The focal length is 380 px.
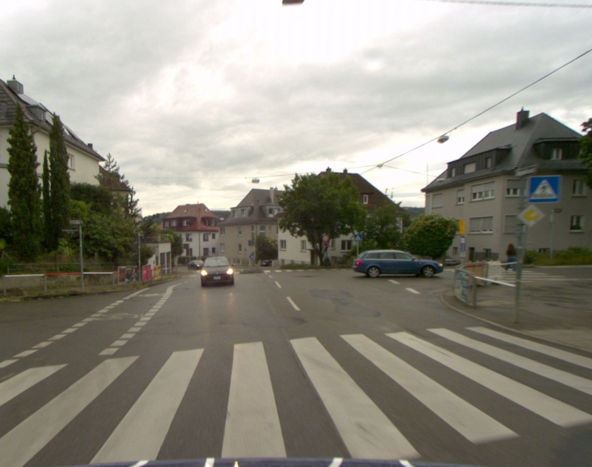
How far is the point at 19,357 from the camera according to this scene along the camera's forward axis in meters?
5.92

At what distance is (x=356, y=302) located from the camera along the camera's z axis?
1300 centimetres

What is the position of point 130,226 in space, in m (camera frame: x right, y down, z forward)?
(-9.76, -0.49, 20.73)

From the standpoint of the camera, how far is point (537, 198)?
32.6 feet

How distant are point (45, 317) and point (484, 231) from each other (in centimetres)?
3758

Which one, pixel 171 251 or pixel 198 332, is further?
pixel 171 251

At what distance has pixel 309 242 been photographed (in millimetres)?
51252

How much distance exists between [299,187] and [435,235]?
13146mm

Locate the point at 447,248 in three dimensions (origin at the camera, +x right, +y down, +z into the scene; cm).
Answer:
(1290, 157, 3794)

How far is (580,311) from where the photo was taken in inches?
467

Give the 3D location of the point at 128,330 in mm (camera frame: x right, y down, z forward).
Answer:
(-4056, 2329, 8284)

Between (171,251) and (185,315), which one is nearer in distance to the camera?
(185,315)

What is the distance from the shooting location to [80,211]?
749 inches

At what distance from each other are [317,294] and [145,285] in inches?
404

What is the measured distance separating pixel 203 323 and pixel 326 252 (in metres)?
39.9

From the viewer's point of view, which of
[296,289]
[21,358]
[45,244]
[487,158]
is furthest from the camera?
[487,158]

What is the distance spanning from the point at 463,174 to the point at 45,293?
134ft

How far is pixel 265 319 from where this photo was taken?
941 cm

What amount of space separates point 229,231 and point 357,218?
116ft

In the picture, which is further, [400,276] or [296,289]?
[400,276]

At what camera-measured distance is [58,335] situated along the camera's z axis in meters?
7.69

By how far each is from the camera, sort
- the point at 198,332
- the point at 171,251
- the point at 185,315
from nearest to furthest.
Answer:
the point at 198,332 → the point at 185,315 → the point at 171,251

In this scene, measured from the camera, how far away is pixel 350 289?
640 inches
